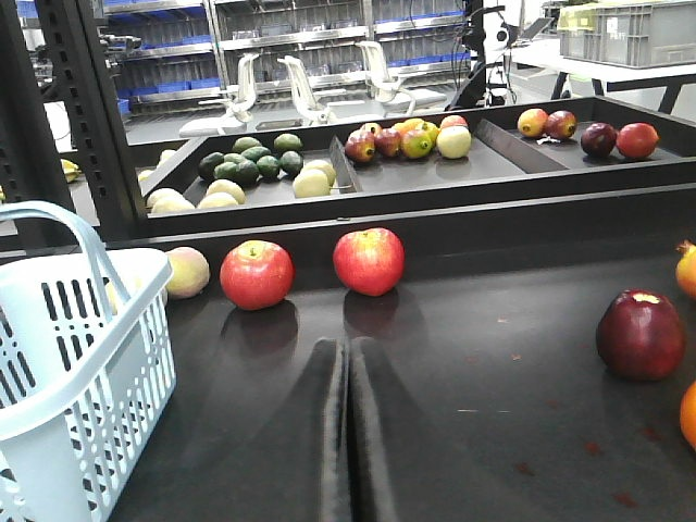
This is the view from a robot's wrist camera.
The z-distance from the camera to the spot at pixel (486, 455) is 45.6 cm.
In terms of distance to the camera, between the spot at pixel (72, 312) and the spot at pixel (193, 226) the larger belongs to the spot at pixel (193, 226).
The distance between the lens and the spot at pixel (623, 212) is 82.0 cm.
From the look of it, the spot at pixel (337, 305) is 73.3 cm from the camera.
The scene depth at the spot at pixel (308, 446) is 7.5 cm.
The camera is separated from the spot at pixel (214, 400) by 56.8 cm.
